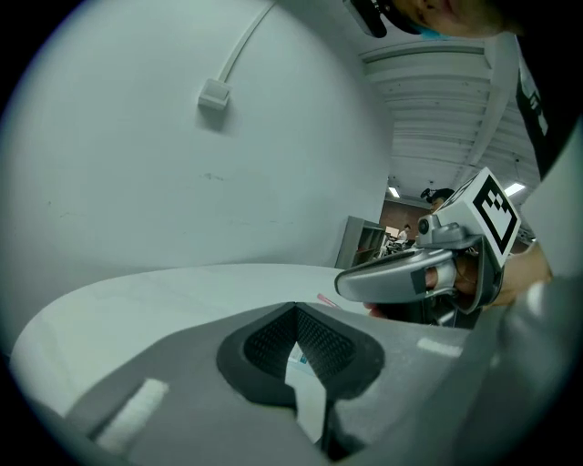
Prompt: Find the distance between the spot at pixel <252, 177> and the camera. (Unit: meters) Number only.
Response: 0.465

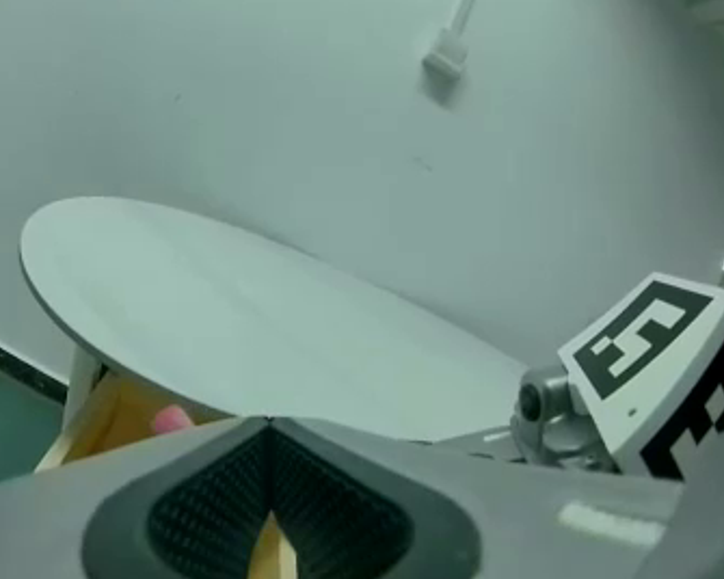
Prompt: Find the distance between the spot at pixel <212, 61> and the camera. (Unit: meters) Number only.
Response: 0.540

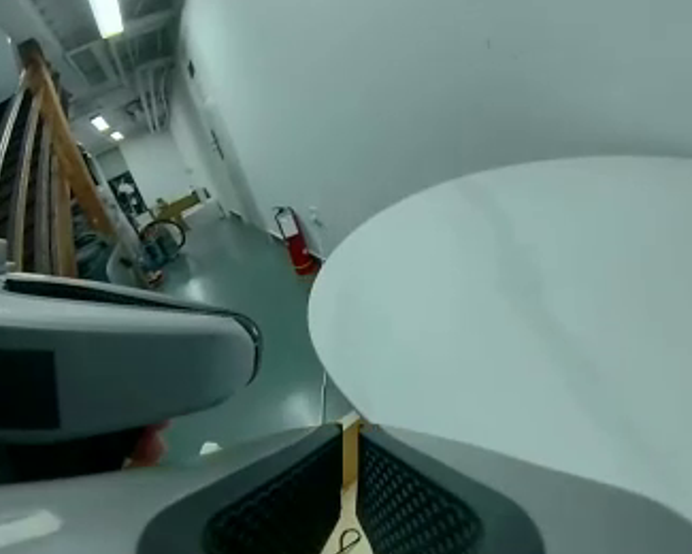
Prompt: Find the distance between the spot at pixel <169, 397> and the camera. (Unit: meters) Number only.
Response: 0.068

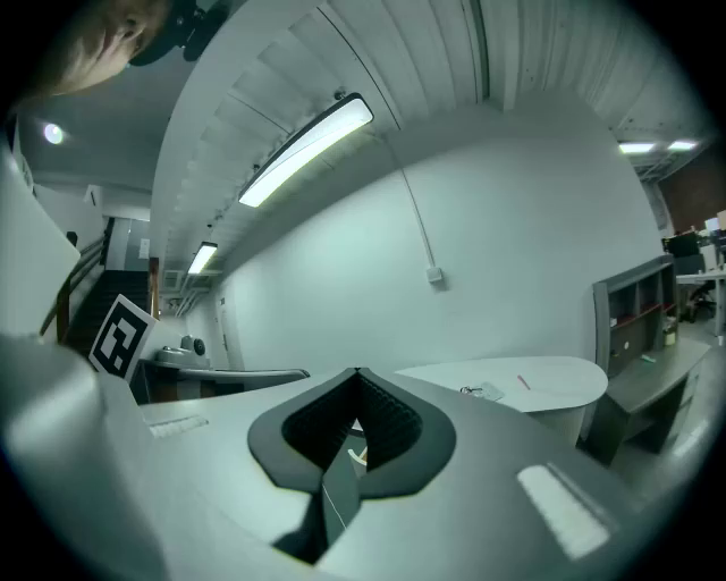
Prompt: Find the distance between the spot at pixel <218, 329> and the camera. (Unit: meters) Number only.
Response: 2.983

